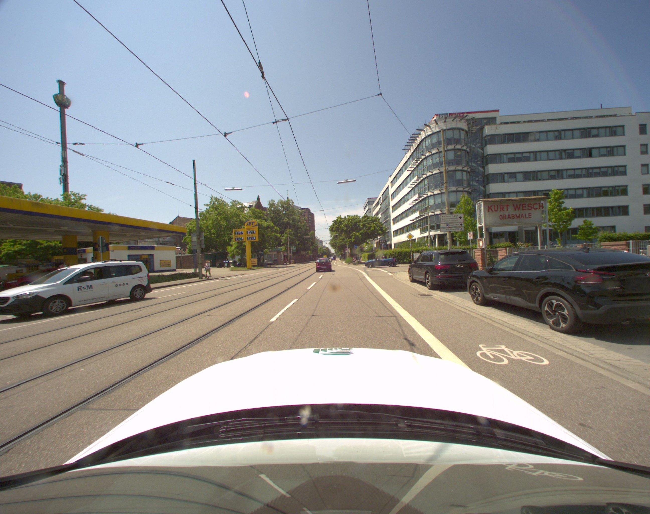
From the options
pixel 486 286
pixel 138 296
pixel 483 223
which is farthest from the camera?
pixel 483 223

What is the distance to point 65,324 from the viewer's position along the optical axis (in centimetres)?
694

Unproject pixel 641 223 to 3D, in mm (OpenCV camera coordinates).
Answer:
(48310, -4830, 37725)

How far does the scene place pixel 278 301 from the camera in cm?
901

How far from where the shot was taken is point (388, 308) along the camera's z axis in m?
7.21

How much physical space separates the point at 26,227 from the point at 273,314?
24.8m

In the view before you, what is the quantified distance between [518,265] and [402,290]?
561cm

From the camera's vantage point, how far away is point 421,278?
1171cm

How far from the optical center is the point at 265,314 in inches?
264

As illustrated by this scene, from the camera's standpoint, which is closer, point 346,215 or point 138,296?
point 138,296

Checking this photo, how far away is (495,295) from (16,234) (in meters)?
36.9

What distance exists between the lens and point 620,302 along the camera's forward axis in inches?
155

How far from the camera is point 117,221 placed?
1991cm

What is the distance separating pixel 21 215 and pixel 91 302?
11181 mm

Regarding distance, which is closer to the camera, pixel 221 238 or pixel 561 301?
pixel 561 301

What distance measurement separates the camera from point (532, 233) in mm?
38319

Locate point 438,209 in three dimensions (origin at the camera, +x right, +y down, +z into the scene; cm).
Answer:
(1658, -681, 3686)

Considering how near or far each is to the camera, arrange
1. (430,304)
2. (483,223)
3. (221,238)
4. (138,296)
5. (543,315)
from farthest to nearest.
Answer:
(221,238)
(483,223)
(138,296)
(430,304)
(543,315)

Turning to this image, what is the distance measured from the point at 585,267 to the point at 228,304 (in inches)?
370

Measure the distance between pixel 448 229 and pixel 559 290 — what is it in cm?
1755

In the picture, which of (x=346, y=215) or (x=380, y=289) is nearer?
(x=380, y=289)

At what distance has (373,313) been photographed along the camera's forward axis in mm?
6661

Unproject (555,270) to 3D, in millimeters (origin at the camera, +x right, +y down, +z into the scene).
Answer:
(4359, 281, 4689)
